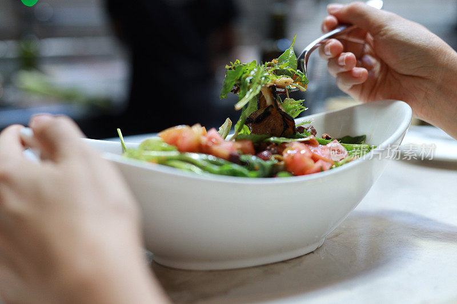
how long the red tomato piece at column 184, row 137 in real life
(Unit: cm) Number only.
3.3
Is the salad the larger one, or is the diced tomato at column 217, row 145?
salad
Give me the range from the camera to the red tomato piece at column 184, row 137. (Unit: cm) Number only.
47.8
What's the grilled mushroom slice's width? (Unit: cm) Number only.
3.6
